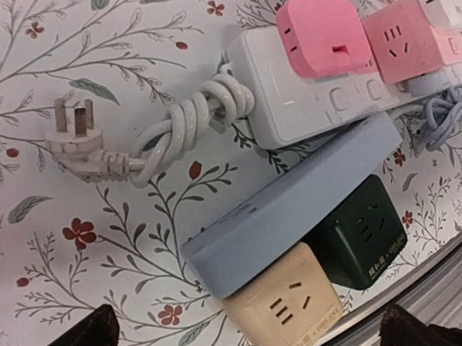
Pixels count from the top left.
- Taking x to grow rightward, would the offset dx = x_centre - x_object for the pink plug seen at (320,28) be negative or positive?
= negative
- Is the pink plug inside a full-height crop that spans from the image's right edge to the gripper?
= yes
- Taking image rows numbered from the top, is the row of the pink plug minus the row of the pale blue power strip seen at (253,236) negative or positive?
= negative
